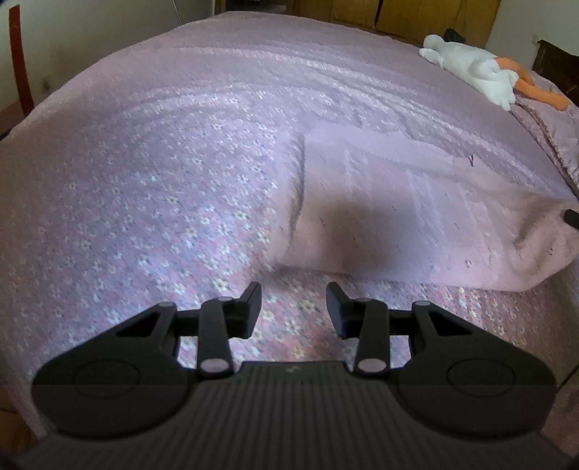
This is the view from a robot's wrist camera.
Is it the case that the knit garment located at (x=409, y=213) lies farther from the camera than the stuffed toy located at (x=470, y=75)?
nope
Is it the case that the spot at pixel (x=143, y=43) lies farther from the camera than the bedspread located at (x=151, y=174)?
yep
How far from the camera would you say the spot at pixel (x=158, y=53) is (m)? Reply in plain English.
The distance between the lens and the spot at pixel (x=158, y=53) is 0.520 metres.
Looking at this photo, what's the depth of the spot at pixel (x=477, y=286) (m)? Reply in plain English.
The spot at pixel (x=477, y=286) is at a depth of 0.220 metres.
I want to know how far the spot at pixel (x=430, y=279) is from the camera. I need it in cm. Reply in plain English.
The spot at pixel (x=430, y=279) lies at roughly 21.9 centimetres from the camera.
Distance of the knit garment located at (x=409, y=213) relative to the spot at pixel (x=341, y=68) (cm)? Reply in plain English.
The actual distance between the spot at pixel (x=341, y=68) and the knit garment located at (x=409, y=213) is close to 45.7 centimetres.
